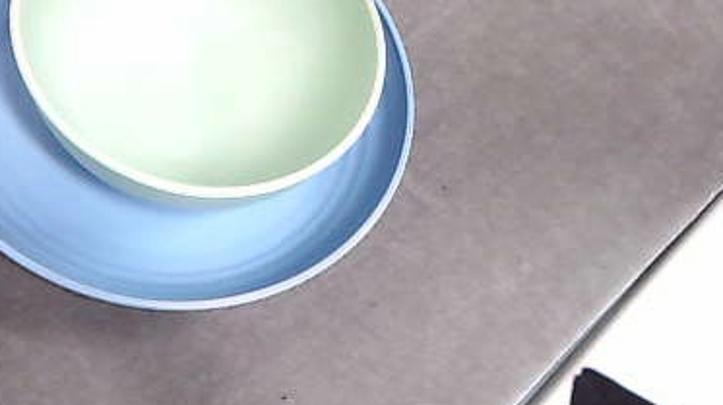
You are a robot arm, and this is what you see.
**In a selfie-style mirrored version of this photo, is the plate at <111, 245> on the left side?**
No

**To tow the plate at <111, 245> further from the centre of the photo, which side of it should the rope be tied to, left or right?**
Left

